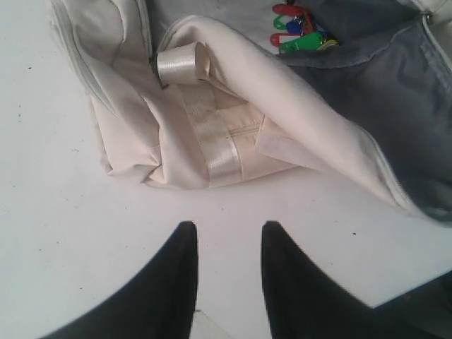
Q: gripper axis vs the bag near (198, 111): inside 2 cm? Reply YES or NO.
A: NO
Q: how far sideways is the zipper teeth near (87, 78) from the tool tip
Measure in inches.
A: Left: 5.0 in
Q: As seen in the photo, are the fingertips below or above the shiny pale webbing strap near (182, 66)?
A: Below
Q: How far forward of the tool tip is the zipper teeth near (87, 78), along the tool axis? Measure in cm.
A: 21.9 cm
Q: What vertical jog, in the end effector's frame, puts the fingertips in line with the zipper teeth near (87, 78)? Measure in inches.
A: Up: 1.0 in
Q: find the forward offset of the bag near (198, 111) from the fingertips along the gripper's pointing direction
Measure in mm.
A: 278 mm
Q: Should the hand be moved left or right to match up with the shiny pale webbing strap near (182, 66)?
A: Left
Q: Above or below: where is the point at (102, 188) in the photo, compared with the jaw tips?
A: Above
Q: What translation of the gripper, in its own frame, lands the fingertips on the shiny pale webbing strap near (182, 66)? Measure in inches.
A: Left: 1.7 in, up: 1.3 in, forward: 9.7 in
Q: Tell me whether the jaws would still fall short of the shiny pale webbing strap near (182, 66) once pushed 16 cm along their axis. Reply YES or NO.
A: YES
